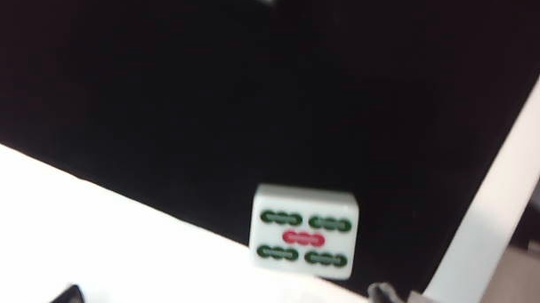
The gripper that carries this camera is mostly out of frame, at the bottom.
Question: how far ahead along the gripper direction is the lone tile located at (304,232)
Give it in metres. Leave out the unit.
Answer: 0.066

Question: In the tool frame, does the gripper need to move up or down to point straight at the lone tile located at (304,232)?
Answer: down

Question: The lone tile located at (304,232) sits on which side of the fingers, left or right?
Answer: right

